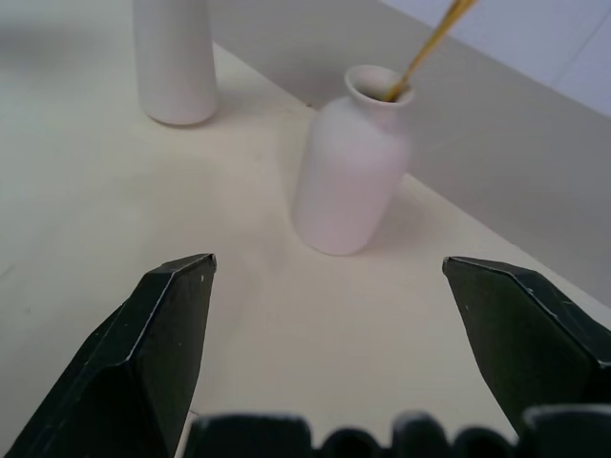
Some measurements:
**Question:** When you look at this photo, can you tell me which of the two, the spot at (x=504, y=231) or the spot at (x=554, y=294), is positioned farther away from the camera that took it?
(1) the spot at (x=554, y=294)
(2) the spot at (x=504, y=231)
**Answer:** 2

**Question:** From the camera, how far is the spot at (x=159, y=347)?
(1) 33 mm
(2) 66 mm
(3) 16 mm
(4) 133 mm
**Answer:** 2

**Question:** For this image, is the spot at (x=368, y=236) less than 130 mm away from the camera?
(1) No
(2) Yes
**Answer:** 1

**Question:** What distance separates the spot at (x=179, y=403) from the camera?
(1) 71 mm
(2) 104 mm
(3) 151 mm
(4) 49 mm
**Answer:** 1

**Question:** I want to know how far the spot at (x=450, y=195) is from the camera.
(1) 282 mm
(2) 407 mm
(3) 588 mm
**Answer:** 2

